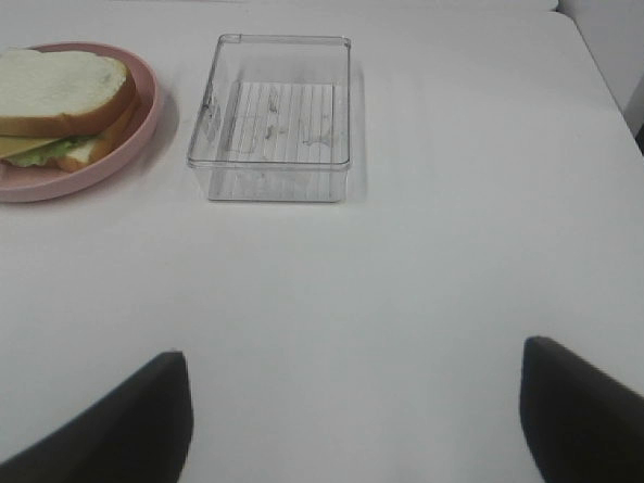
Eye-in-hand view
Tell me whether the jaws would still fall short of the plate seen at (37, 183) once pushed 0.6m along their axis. No
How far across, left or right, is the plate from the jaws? Left 0.239m
